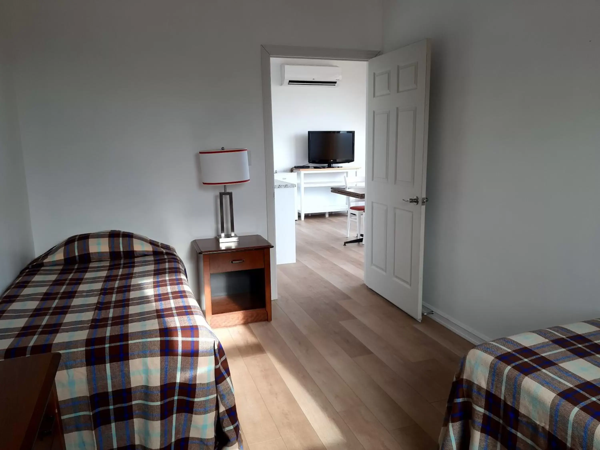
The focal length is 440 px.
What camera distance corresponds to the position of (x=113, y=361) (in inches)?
65.8

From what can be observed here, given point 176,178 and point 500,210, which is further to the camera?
point 176,178

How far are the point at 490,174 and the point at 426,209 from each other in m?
0.67

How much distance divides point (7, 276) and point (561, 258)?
114 inches

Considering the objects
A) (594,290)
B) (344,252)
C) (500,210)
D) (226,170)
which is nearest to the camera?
(594,290)

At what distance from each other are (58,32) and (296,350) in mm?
2573

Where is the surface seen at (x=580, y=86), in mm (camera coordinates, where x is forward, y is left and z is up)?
(2029, -1293, 638)

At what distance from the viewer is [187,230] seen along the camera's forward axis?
3344mm

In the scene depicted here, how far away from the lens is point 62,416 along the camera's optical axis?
1.59 metres

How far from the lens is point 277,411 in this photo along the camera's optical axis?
216 cm

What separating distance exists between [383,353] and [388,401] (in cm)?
51

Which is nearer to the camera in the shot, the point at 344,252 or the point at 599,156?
the point at 599,156

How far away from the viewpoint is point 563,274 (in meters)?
2.18

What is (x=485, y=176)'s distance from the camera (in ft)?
8.67

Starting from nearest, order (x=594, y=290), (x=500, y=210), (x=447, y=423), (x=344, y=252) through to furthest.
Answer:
1. (x=447, y=423)
2. (x=594, y=290)
3. (x=500, y=210)
4. (x=344, y=252)

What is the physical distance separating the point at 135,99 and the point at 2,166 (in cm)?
97

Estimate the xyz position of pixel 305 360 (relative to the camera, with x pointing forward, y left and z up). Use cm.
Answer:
(266, -3, -82)

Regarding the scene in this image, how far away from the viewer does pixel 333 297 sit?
145 inches

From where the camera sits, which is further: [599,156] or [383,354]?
[383,354]

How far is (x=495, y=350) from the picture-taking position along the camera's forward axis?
159cm

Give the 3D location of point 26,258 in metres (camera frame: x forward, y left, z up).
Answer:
(2.79, 1.73, -0.21)

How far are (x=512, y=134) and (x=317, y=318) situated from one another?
5.85ft

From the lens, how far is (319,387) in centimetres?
237
